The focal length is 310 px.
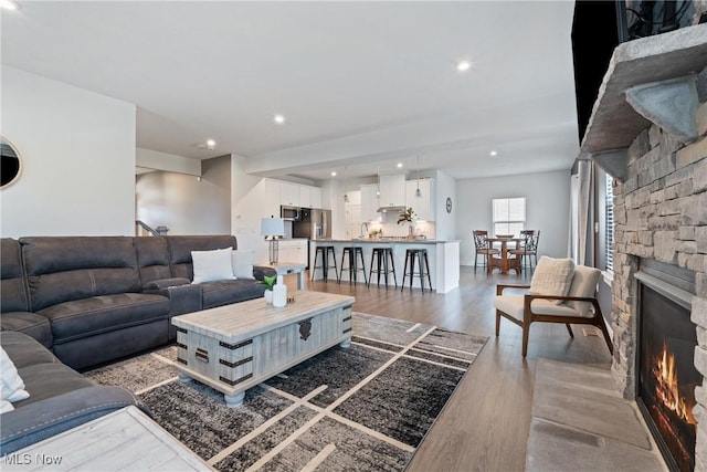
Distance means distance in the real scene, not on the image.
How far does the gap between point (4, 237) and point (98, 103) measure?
1.70 metres

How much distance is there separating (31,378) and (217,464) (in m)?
0.89

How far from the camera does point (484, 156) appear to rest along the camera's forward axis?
6461 millimetres

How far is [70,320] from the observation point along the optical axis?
231 centimetres

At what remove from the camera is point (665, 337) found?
1.37 metres

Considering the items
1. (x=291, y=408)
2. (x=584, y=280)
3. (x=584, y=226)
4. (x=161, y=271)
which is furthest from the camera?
(x=584, y=226)

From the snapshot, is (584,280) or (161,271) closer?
(584,280)

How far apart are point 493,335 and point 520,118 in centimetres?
249

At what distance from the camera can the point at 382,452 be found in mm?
1542

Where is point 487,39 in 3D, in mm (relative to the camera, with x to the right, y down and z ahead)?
(1072, -1571, 2504)

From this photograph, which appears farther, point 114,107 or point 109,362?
point 114,107

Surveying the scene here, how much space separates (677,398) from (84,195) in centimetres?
496

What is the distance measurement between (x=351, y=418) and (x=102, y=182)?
3809mm

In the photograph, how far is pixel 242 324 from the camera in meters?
2.08

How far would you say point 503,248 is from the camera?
7.32 meters

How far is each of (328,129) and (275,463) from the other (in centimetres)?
420

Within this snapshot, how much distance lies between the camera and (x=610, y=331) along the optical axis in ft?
10.7

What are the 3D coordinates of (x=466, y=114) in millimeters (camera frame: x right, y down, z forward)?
(1441, -1546, 3988)

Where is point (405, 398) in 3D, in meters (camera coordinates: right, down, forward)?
(0.34, 1.05, 2.04)

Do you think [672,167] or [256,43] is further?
[256,43]

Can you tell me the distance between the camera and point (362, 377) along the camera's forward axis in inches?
91.0

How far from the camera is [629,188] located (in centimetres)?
177

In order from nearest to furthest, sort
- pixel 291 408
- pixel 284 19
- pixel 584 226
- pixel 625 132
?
pixel 625 132, pixel 291 408, pixel 284 19, pixel 584 226
